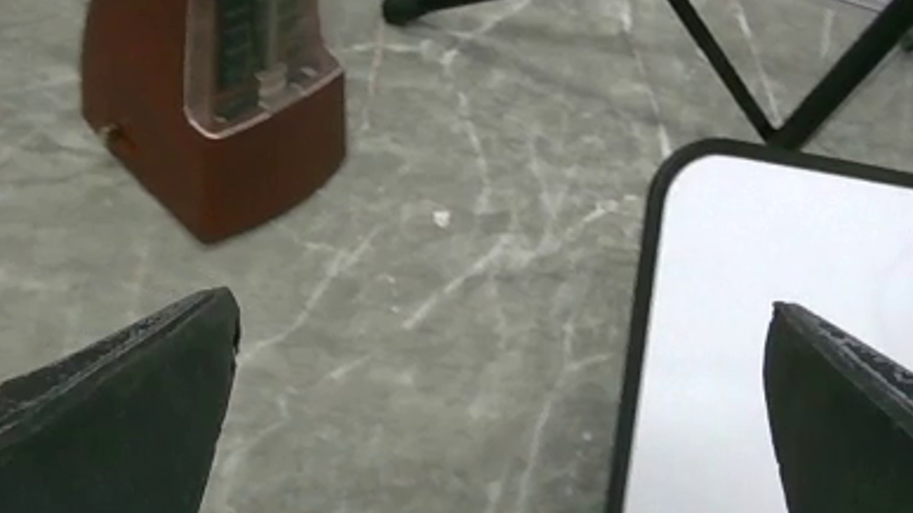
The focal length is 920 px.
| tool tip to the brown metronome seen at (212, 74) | 27 centimeters |
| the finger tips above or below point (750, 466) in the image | above |
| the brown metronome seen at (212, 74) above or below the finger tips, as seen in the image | above |
